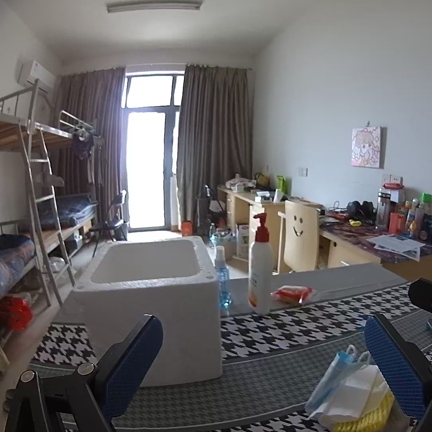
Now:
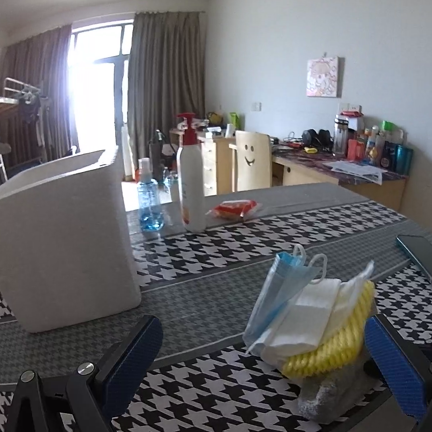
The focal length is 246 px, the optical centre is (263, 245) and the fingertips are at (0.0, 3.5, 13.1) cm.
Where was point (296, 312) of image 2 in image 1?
[345, 390]
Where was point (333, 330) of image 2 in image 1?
[370, 409]
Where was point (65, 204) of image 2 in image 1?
[176, 300]
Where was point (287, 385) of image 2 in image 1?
out of view
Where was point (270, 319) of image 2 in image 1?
[326, 395]
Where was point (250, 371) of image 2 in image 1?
[309, 430]
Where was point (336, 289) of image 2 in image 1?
[374, 374]
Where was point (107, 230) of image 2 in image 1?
[208, 322]
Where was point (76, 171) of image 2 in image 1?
[188, 280]
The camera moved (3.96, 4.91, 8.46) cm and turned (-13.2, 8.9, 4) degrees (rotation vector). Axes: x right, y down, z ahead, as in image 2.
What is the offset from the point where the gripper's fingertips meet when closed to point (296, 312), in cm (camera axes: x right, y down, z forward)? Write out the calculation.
Same point in image 1: (345, 390)
Lens distortion: too large to triangulate
Depth: about 18.7 cm
Right of the camera: about 2.7 cm
Down from the camera: about 5.3 cm
From the fingertips = (right, down, depth) - fingertips = (2.7, 5.3, 18.7) - (0.0, 3.5, 13.1) = (2.7, 1.8, 5.6) cm
Is that point where the fingertips would close? no
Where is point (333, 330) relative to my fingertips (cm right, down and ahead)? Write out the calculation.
Same point in image 1: (370, 409)
Lens distortion: too large to triangulate
Depth: about 16.8 cm
Right of the camera: about 5.2 cm
Down from the camera: about 6.3 cm
From the fingertips = (right, down, depth) - fingertips = (5.2, 6.3, 16.8) - (0.0, 3.5, 13.1) = (5.2, 2.8, 3.7) cm
Is that point where the fingertips would close? no
